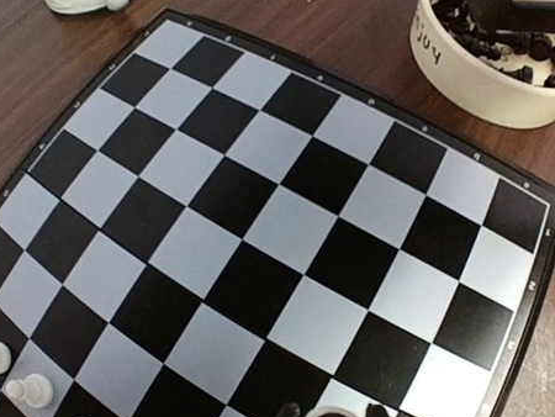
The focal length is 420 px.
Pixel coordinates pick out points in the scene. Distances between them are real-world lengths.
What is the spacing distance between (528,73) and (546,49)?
0.151ft

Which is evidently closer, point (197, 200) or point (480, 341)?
point (480, 341)

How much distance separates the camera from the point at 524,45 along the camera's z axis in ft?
0.74

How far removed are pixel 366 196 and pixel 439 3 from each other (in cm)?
15.6

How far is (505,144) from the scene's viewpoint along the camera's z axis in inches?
8.66

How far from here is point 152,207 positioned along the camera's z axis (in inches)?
7.59

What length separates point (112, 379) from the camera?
0.16 metres

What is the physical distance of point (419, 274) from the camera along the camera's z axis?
0.17 m

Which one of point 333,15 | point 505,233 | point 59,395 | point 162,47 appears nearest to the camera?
point 59,395

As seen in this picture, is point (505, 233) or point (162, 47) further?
point (162, 47)

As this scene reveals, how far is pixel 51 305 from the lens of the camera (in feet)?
0.57

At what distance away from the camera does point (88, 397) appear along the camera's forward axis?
0.518 ft

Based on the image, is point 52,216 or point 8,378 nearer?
point 8,378

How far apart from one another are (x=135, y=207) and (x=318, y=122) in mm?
101

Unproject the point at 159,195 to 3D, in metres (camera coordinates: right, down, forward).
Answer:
(-0.057, -0.006, 0.195)

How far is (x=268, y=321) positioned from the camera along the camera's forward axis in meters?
0.17

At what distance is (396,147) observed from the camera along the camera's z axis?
20.1 cm

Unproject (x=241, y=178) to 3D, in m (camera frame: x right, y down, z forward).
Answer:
(-0.017, -0.014, 0.197)

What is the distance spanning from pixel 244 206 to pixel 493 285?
12.2 cm

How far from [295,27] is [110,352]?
223 millimetres

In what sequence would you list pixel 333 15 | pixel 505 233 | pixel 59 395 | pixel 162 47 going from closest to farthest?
pixel 59 395, pixel 505 233, pixel 162 47, pixel 333 15

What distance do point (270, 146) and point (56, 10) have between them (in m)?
0.23

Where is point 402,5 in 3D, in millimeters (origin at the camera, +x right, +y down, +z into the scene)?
(89, -150, 271)
